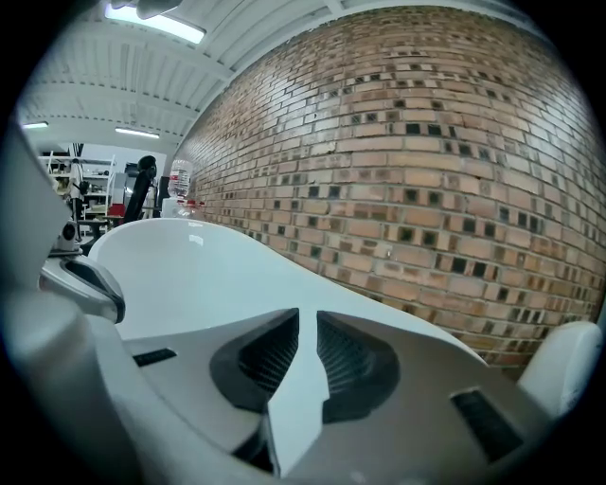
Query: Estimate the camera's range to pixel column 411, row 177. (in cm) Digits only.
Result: 35.7
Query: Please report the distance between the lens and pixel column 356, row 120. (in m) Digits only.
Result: 0.430
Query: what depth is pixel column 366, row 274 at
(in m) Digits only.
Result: 0.449
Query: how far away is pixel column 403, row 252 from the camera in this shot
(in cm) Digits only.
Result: 38.3
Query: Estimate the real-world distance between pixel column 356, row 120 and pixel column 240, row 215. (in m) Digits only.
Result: 0.776
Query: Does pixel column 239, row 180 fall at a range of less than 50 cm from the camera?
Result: No
